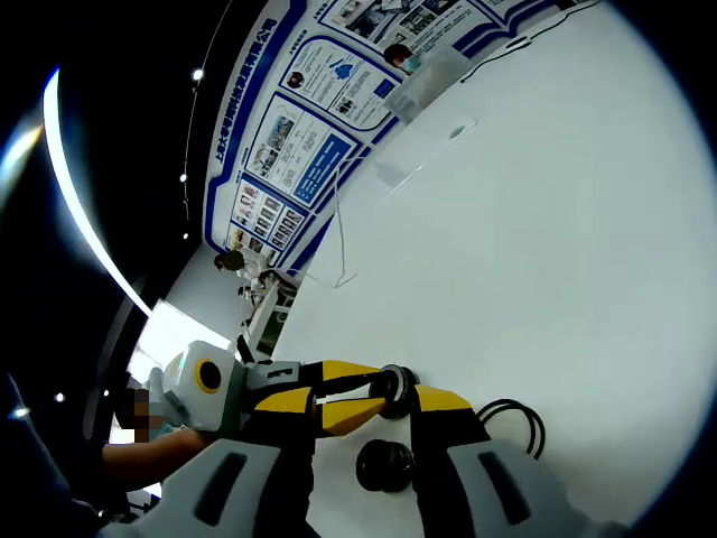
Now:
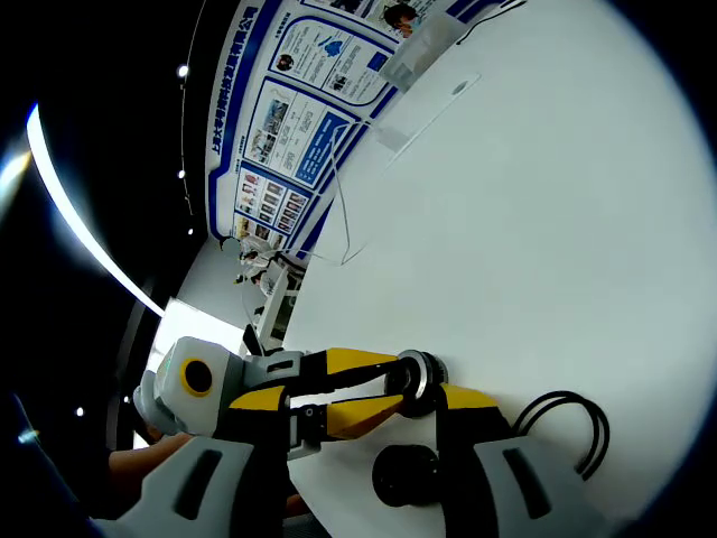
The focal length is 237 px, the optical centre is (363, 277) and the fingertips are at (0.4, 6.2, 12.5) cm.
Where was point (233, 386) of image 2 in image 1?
[236, 387]
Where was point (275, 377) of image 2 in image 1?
[276, 381]
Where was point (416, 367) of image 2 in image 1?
[395, 378]
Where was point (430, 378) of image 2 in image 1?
[405, 387]
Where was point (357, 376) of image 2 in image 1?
[347, 383]
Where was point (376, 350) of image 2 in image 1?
[364, 363]
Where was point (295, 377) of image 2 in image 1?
[294, 382]
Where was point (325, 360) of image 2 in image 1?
[321, 369]
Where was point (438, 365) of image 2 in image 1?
[413, 378]
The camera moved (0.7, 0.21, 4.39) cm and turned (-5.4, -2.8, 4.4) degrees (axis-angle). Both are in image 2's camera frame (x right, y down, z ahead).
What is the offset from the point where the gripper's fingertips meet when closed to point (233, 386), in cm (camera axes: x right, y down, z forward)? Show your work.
Match in image 1: (236, 387)
Lens distortion: too large to triangulate
Depth by eye ≈ 14.8 cm
Right of the camera ≈ -9.9 cm
Down from the camera ≈ 8.3 cm
From the fingertips = (right, down, depth) − fingertips = (-9.9, 8.3, 14.8) − (0.4, 6.2, 12.5) = (-10.3, 2.1, 2.3) cm
Would the fingertips close on that exact spot? no
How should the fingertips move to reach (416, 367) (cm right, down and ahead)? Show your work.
Match in image 1: (395, 378)
Lens distortion: too large to triangulate
Depth by eye ≈ 13.2 cm
Right of the camera ≈ 3.2 cm
Down from the camera ≈ 5.3 cm
From the fingertips = (right, down, depth) − fingertips = (3.2, 5.3, 13.2) − (0.4, 6.2, 12.5) = (2.8, -0.9, 0.7) cm
Would the fingertips close on that exact spot? maybe
